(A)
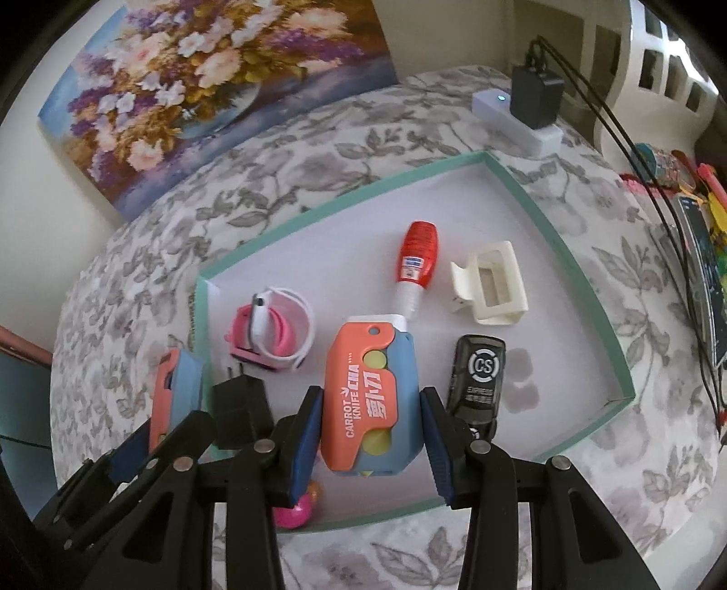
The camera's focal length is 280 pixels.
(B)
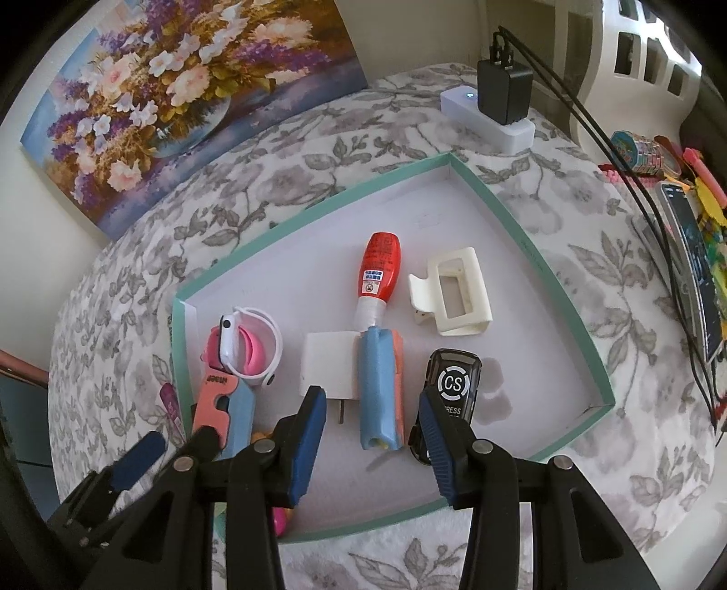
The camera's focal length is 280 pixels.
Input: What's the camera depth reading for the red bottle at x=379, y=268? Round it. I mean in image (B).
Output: around 19 cm
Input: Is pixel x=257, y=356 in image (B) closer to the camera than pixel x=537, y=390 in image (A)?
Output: no
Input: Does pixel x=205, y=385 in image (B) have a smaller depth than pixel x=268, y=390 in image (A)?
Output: yes
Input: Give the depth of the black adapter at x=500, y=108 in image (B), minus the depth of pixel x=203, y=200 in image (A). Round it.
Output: -14 cm
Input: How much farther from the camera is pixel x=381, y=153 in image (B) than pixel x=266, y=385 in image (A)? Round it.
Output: 5 cm
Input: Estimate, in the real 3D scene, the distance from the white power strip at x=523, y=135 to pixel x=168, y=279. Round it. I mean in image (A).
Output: around 45 cm
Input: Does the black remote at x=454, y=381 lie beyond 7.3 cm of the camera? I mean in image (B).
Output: yes
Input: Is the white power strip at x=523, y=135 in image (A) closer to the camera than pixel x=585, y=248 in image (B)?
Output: no
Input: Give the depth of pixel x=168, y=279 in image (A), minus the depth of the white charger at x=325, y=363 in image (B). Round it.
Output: 12 cm
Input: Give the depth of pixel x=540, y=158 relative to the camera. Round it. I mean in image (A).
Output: around 22 cm
